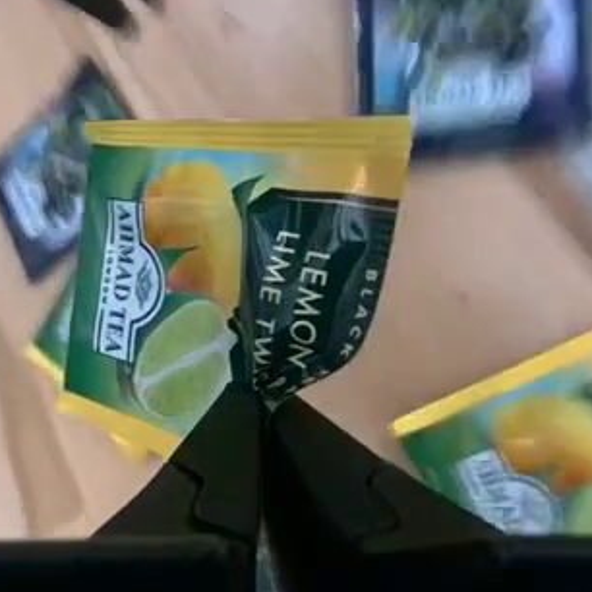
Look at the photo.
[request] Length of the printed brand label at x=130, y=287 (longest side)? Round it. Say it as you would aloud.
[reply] three centimetres
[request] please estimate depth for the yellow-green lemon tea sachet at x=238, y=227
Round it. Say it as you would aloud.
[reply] eleven centimetres
